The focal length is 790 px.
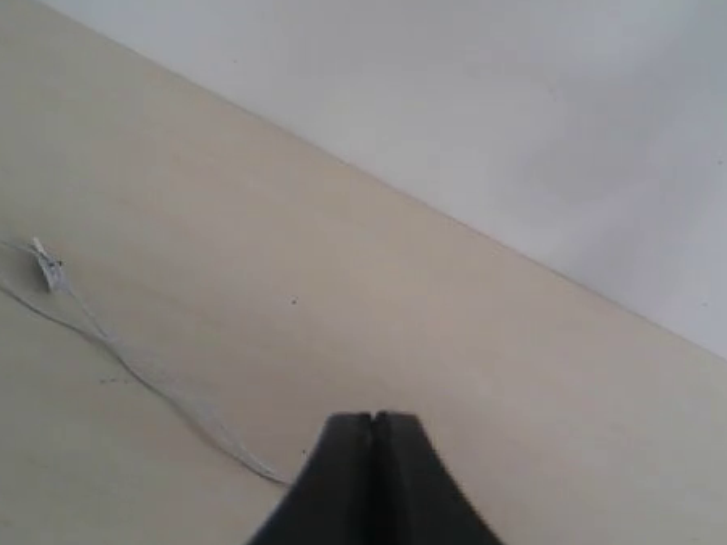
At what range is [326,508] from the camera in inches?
3.47

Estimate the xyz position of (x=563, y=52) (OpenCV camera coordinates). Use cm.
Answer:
(16.2, -17.8, 64.1)

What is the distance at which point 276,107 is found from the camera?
0.67m

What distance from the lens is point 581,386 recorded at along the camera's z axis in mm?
603

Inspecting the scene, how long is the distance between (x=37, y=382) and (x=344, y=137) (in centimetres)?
39.8

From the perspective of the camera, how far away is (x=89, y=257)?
0.43m

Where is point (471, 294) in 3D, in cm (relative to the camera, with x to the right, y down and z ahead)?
(8.6, 1.7, 62.7)

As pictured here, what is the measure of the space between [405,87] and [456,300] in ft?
0.62

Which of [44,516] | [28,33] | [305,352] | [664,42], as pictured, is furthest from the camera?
[664,42]

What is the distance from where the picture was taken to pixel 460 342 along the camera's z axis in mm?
561

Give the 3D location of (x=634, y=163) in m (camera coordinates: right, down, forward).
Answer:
(0.237, -0.095, 0.693)

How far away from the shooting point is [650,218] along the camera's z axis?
0.72 metres

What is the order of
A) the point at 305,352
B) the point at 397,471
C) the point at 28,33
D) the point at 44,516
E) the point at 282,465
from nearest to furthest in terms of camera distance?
the point at 397,471, the point at 44,516, the point at 282,465, the point at 305,352, the point at 28,33

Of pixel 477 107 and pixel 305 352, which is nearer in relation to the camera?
pixel 305 352

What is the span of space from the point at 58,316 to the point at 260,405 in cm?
10.7

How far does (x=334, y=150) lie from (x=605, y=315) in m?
0.29

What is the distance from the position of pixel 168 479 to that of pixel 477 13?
443 millimetres

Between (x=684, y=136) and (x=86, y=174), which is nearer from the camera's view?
(x=86, y=174)

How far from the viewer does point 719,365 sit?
78.9 centimetres

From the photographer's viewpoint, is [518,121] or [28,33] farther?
[518,121]

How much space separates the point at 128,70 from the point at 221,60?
7.7 centimetres

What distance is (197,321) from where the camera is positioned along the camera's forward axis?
432 millimetres

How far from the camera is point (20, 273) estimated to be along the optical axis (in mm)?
393
